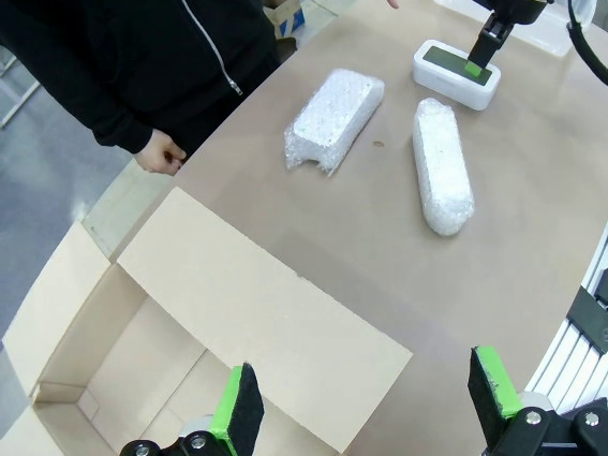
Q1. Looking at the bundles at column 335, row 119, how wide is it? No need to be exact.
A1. 9 centimetres

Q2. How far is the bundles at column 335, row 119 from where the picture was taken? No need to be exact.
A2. 52 centimetres

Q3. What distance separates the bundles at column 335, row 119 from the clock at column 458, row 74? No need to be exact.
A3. 21 centimetres

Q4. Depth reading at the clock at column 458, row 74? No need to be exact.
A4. 53 centimetres

